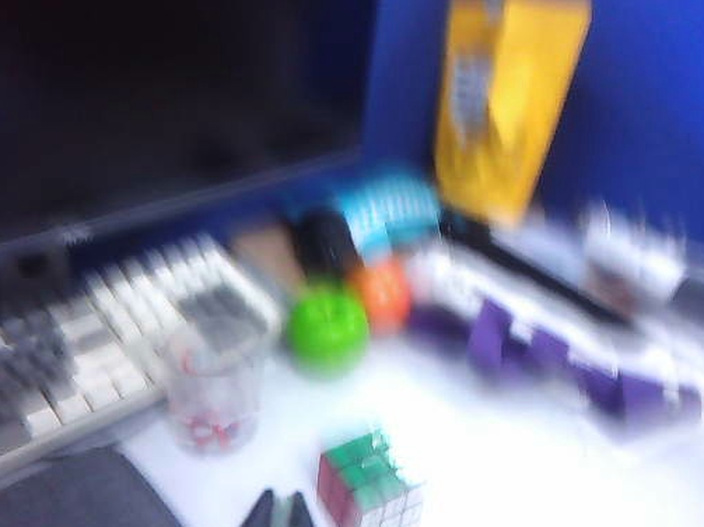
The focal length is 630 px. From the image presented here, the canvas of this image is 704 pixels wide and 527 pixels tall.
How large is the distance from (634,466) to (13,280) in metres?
0.560

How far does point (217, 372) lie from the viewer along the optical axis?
1.579ft

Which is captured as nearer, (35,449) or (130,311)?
(35,449)

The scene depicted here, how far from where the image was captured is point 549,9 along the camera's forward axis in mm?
734

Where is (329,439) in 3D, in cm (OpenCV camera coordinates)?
(-1.9, 15.0, 54.3)

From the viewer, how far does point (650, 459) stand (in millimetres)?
561

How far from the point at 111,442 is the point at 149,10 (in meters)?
0.327

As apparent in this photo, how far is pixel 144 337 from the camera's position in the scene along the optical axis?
567 millimetres

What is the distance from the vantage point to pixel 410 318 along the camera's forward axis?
0.652m

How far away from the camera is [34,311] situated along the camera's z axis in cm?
56.4

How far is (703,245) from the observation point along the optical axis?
785 mm

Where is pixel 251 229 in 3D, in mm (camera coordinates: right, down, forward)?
(-125, -42, 784)

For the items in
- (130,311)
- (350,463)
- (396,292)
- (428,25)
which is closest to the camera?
(350,463)

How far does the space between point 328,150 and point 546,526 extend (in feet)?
1.256

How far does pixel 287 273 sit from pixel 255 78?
0.252 metres

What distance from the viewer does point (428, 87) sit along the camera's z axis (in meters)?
0.904

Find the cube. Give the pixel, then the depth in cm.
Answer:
(372, 491), 43.9 cm

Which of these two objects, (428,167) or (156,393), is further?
(428,167)
